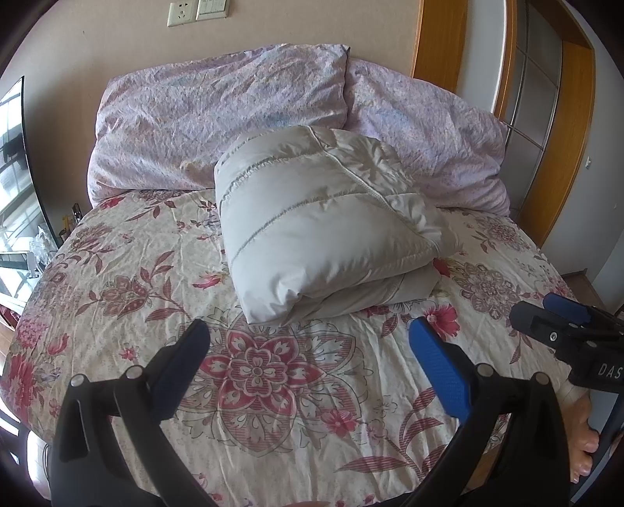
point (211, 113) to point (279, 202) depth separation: 17 cm.
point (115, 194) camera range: 42 cm.
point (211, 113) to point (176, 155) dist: 12 cm.
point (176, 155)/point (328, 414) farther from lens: Point (176, 155).
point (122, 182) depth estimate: 39 cm.
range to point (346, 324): 25 cm.
